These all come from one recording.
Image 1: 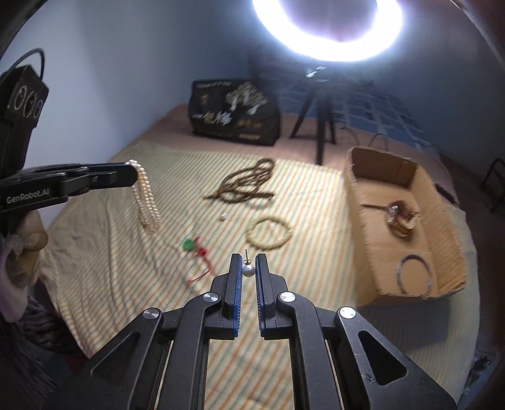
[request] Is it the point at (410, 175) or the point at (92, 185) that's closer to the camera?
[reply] The point at (92, 185)
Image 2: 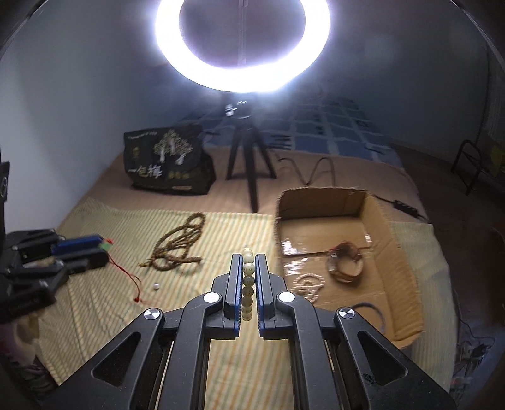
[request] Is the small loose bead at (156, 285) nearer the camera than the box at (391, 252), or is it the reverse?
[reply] The box
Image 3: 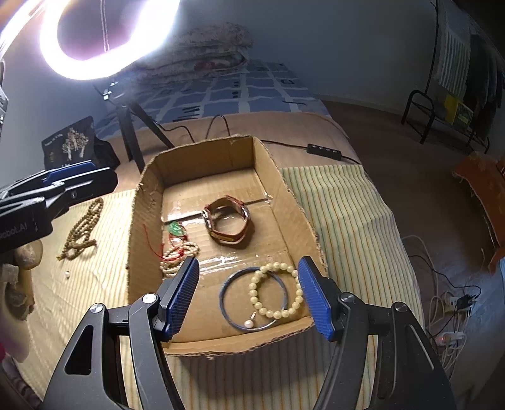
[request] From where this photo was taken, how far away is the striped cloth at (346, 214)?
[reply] 24.9 cm
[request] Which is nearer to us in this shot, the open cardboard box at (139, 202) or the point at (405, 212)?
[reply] The open cardboard box at (139, 202)
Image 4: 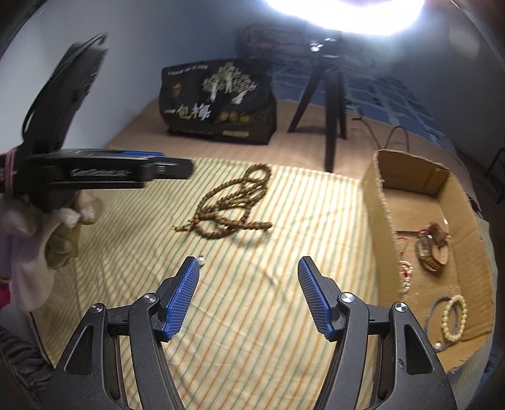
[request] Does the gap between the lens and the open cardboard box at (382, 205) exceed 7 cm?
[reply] Yes
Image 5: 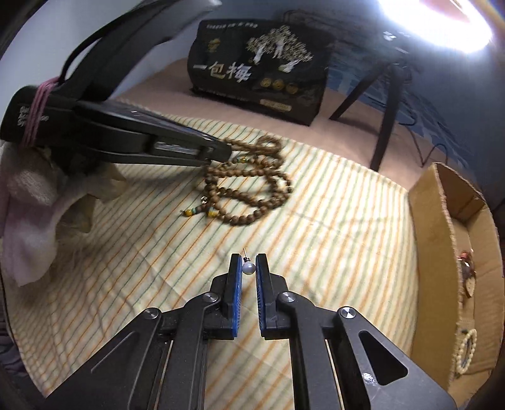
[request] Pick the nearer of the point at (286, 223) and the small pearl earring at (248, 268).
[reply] The small pearl earring at (248, 268)
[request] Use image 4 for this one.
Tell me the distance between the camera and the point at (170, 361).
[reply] 13.8 cm
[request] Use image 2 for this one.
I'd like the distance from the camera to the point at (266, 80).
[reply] 25.0 cm
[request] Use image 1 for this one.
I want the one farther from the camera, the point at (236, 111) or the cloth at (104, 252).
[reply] The point at (236, 111)
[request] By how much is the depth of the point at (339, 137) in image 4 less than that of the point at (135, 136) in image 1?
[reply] 20.6 cm
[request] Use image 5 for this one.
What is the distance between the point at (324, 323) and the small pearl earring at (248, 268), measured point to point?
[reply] 6.3 cm
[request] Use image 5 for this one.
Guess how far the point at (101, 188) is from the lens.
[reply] 9.4 cm
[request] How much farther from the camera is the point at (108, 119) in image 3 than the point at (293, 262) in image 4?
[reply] 47.7 cm
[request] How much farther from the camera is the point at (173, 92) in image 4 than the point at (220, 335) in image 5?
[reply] 25.0 cm
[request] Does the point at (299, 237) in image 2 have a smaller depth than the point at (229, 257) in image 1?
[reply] No
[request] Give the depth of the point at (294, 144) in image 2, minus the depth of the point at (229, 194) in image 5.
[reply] 41.1 cm
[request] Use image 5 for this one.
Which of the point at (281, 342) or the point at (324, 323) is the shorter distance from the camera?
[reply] The point at (324, 323)
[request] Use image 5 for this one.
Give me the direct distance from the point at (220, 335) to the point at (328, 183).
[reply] 17.8 cm
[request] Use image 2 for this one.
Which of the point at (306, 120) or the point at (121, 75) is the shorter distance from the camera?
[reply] The point at (121, 75)
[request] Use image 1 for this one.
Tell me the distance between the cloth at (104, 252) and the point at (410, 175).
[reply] 59.4 cm
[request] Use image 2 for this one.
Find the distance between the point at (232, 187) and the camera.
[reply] 43.5 cm
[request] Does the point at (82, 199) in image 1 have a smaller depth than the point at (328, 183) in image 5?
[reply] No
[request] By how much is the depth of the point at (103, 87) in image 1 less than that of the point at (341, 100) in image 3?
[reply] 100.5 cm
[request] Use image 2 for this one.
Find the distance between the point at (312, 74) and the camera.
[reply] 79.5 cm
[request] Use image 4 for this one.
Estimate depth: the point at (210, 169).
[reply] 29.1 cm
